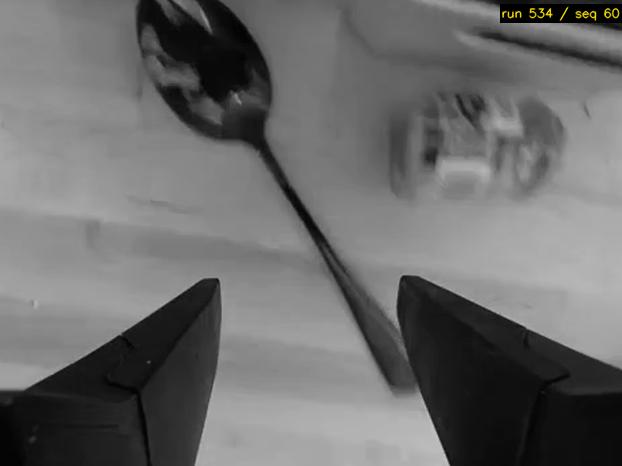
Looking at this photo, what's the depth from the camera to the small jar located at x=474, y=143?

0.150m.

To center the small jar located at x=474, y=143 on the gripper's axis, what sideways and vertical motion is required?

0.058m to the right / 0.030m up.

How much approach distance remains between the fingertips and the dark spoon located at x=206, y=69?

0.083m.

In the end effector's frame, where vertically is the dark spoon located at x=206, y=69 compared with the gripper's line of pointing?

0.053m up.

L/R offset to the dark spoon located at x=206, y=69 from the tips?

0.038m to the left.

